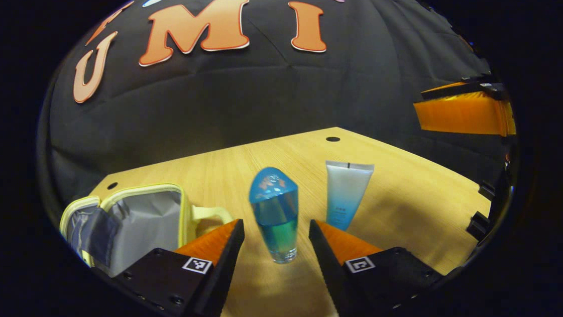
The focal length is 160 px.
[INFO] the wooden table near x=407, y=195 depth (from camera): 25 cm.
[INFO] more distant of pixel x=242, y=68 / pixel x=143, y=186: Pixel x=242, y=68.
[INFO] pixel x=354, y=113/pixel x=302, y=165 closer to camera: Pixel x=302, y=165.
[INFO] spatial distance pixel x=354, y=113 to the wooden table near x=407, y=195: 53 cm.
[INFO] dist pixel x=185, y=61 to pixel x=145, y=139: 35 cm.
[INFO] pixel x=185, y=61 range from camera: 34 cm.
